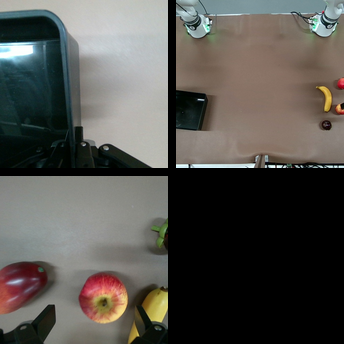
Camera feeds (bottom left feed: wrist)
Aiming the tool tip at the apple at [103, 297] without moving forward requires 10 mm right and 10 mm up.
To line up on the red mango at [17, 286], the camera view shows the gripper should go up.
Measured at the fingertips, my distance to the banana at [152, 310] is 102 mm.
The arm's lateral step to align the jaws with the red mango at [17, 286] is 117 mm left.
